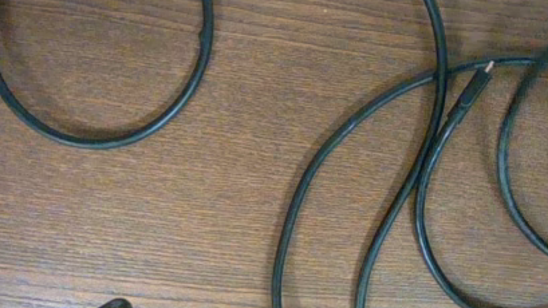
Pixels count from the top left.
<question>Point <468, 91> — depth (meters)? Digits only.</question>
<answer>0.225</answer>
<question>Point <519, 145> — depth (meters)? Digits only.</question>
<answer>0.224</answer>
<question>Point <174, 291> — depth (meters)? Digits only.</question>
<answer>0.241</answer>
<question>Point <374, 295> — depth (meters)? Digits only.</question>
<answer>0.228</answer>
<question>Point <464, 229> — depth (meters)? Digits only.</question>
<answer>0.225</answer>
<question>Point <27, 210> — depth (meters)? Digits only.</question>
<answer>0.253</answer>
